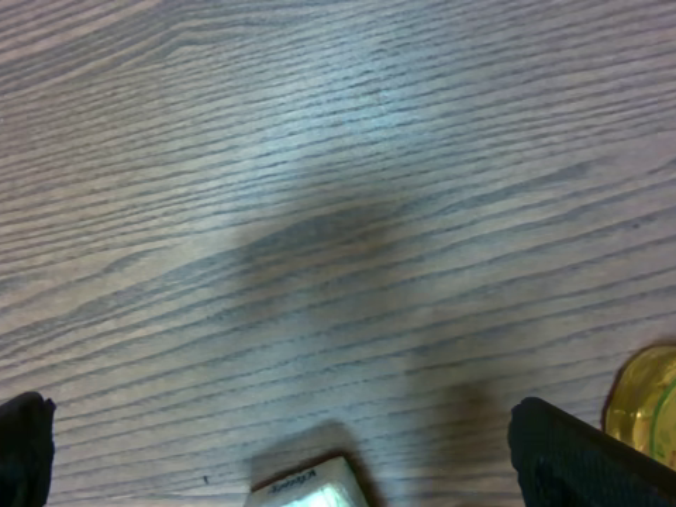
> Range to the spot at (131, 331) in inches?
8.0 inches.
> What's the depth of the spot at (411, 224) in this frame in inches?
7.6 inches.
> How much distance separates the camera from the spot at (369, 230) in inches?
7.6 inches.
> What distance is there between the spot at (33, 240) and the spot at (76, 221) in inches?
1.0 inches.
